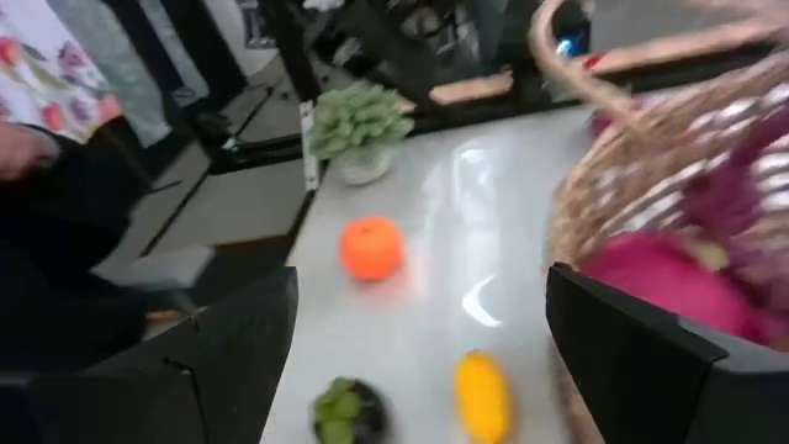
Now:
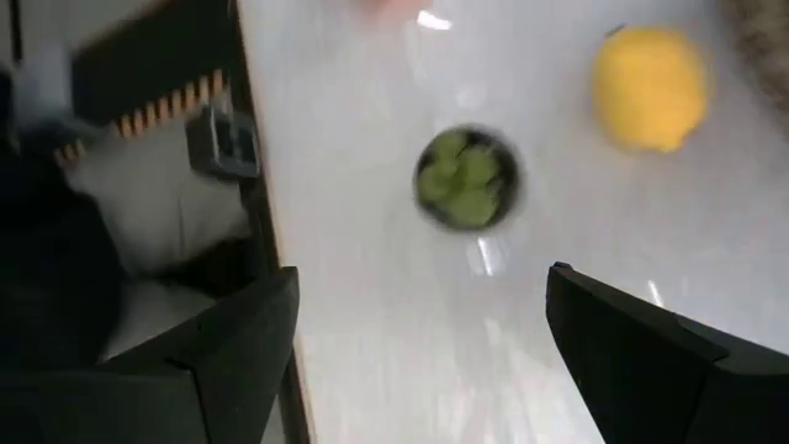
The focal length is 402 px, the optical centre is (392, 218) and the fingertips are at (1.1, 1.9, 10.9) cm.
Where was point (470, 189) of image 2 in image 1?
[337, 419]
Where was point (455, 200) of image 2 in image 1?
[326, 424]
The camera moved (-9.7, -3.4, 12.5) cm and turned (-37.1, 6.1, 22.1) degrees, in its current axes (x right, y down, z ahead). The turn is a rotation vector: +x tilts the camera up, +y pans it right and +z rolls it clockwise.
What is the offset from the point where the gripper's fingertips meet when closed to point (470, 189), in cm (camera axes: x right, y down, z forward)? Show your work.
Match in image 1: (337, 419)
Lens distortion: small
With the camera's turn undone = (337, 419) rotated by (37.1, -6.1, -22.1) degrees = (325, 163)
Parallax in x = 325 - 470 = -145 px
Pixels from centre = 325 - 392 = -67 px
Depth = (focal length · move right - pixels from centre · move ahead) / parallax = (402 · (-9.7) - (-67) · 12.5) / (-145) = (-3899.4 - (-837.5)) / (-145) = -3061.9 / (-145) = 21.1 cm
Right of the camera = (x - centre x) · depth / focal length = (470 - 392) · 21.1 / 402 = 4.1 cm
Down from the camera = (y - centre y) · depth / focal length = (189 - 218) · 21.1 / 402 = -1.5 cm
From the fingertips = (right, down, depth) - fingertips = (4.1, -1.5, 21.1) - (1.1, 1.9, 10.9) = (3.0, -3.4, 10.2) cm
Between the fingers? no
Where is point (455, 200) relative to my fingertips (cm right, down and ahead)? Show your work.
Match in image 1: (326, 424)
Lens distortion: small
With the camera's turn undone = (326, 424) rotated by (37.1, -6.1, -22.1) degrees = (318, 171)
Parallax in x = 318 - 455 = -137 px
Pixels from centre = 318 - 392 = -74 px
Depth = (focal length · move right - pixels from centre · move ahead) / parallax = (402 · (-9.7) - (-74) · 12.5) / (-137) = (-3899.4 - (-925)) / (-137) = -2974.4 / (-137) = 21.7 cm
Right of the camera = (x - centre x) · depth / focal length = (455 - 392) · 21.7 / 402 = 3.4 cm
Down from the camera = (y - centre y) · depth / focal length = (200 - 218) · 21.7 / 402 = -1.0 cm
From the fingertips = (right, down, depth) - fingertips = (3.4, -1.0, 21.7) - (1.1, 1.9, 10.9) = (2.3, -2.9, 10.8) cm
Between the fingers? no
